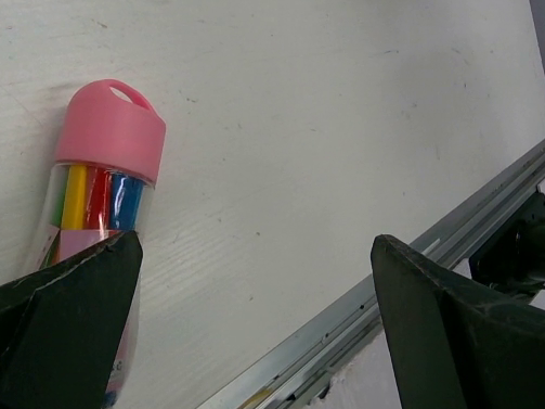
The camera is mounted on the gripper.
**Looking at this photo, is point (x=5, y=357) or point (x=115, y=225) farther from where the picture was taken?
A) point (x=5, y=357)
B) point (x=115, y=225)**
B)

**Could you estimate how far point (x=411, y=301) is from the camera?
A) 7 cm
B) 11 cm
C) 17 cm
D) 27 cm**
B)

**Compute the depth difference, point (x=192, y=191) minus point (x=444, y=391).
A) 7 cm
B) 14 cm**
B)

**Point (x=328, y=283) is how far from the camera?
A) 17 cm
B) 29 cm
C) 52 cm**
B)

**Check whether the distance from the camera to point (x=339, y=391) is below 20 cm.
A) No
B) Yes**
A)

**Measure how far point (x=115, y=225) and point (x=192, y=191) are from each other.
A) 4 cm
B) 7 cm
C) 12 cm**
B)

